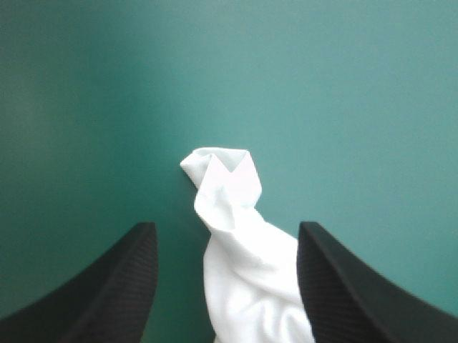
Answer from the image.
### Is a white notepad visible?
No.

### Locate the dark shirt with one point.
Not visible.

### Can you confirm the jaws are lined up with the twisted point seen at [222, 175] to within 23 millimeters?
Yes.

